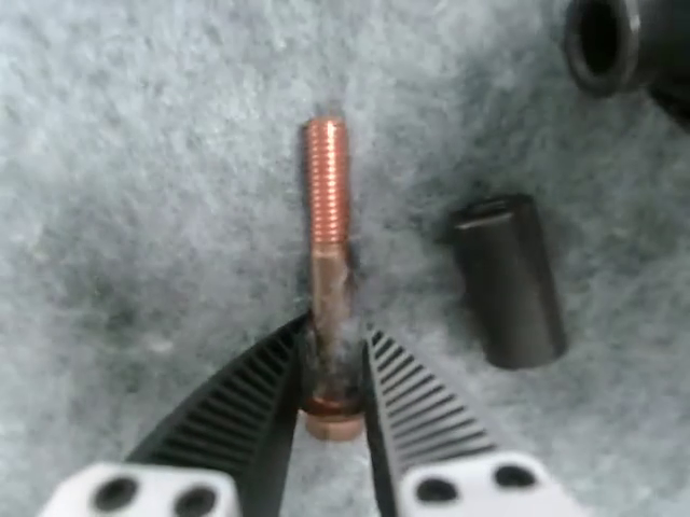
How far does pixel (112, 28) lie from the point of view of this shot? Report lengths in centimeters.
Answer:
11.8 centimeters.
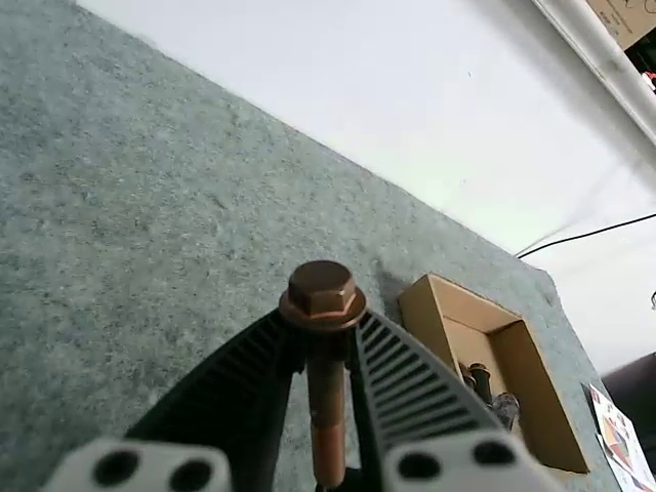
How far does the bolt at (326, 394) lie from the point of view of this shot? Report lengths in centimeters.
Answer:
12.7 centimeters.
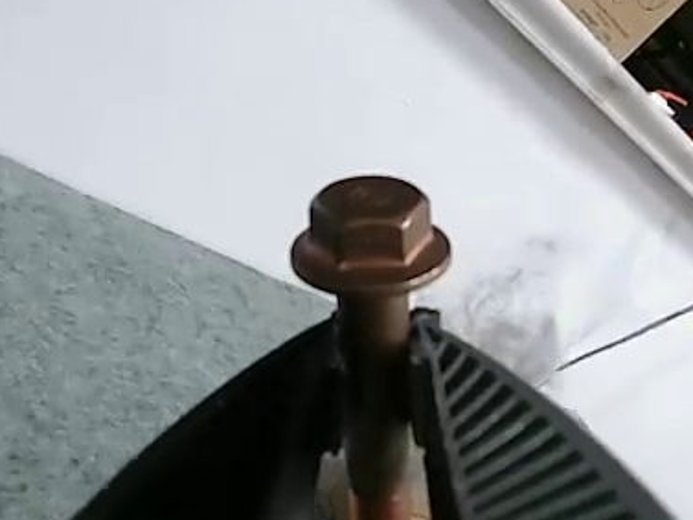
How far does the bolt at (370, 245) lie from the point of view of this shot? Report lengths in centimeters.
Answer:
13.0 centimeters.
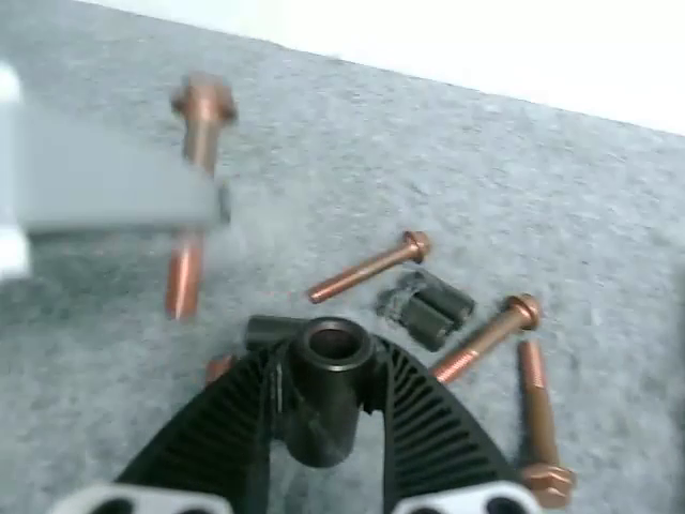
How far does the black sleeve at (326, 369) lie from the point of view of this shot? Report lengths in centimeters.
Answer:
10.4 centimeters.
